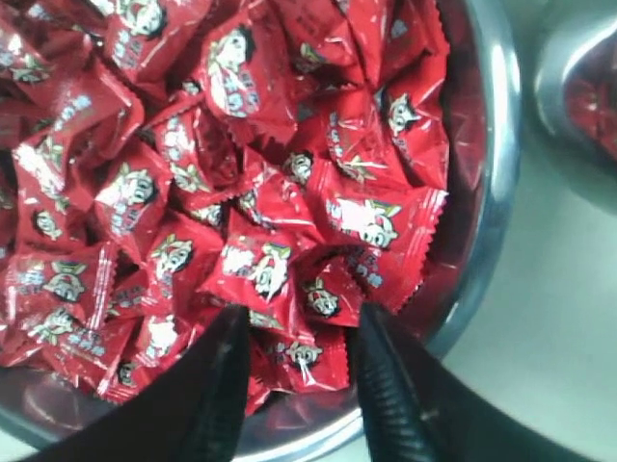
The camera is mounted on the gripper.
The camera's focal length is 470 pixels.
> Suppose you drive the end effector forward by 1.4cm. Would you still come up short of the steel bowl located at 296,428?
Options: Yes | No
Yes
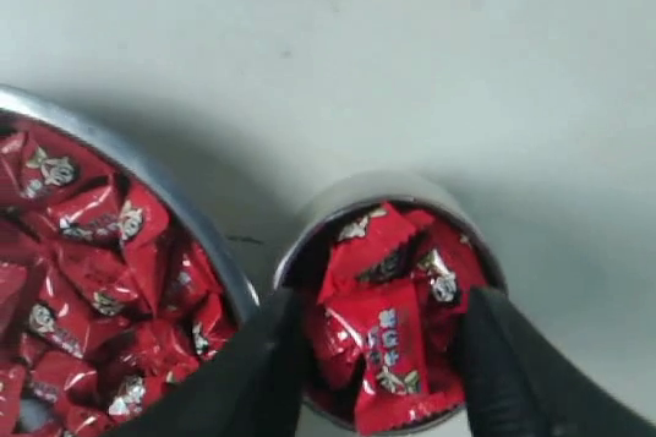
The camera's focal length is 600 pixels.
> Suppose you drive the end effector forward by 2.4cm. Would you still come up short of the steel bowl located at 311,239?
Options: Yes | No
Yes
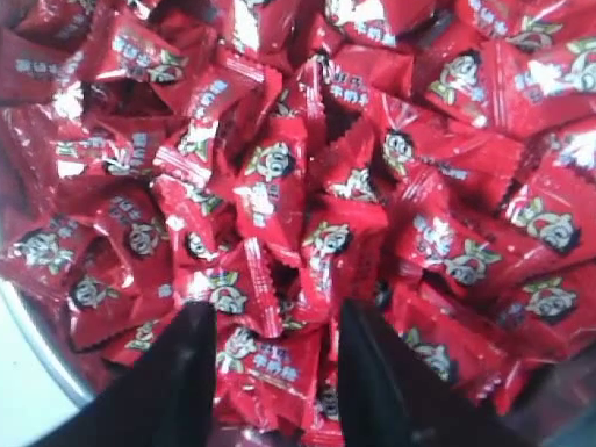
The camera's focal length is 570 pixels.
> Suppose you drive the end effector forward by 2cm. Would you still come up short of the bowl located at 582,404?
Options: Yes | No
No
